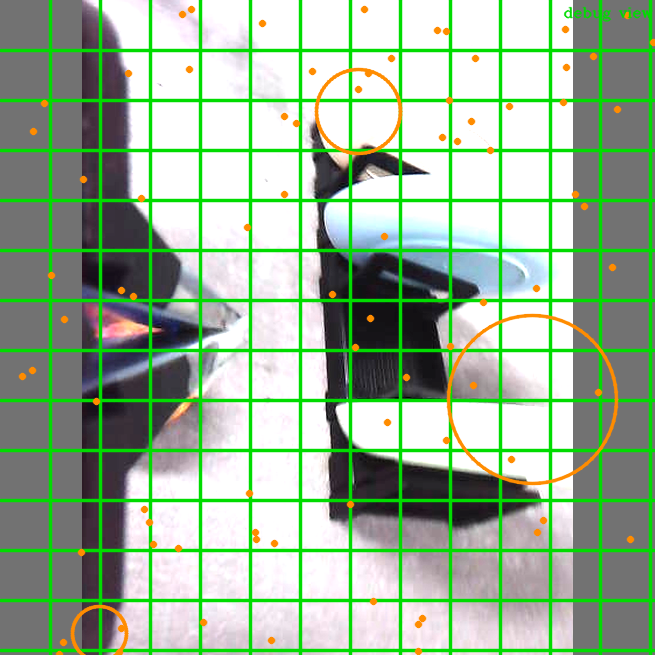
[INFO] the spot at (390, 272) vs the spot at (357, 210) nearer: the spot at (357, 210)
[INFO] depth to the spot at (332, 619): 319 millimeters
